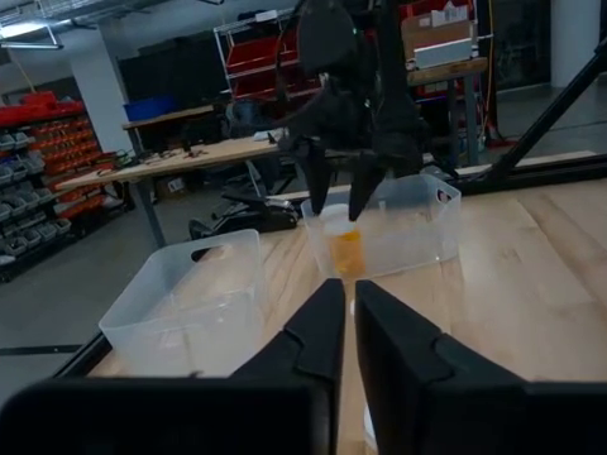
Prompt: distance camera point (67, 123)
Measure in m. Round it. Number only.
Response: 4.2

Prompt: Depth-wise, which is further back, point (554, 344) or point (276, 169)?
Response: point (276, 169)

Prompt: Need depth of point (540, 89) from the camera. Measure in m. Round it. Number only.
Response: 4.9

Prompt: I want to know how far point (84, 297) is from the camera. Measure in m. Round it. Number only.
Response: 2.9

Prompt: In this image, which is closer: point (415, 365) or point (85, 53)?
Response: point (415, 365)

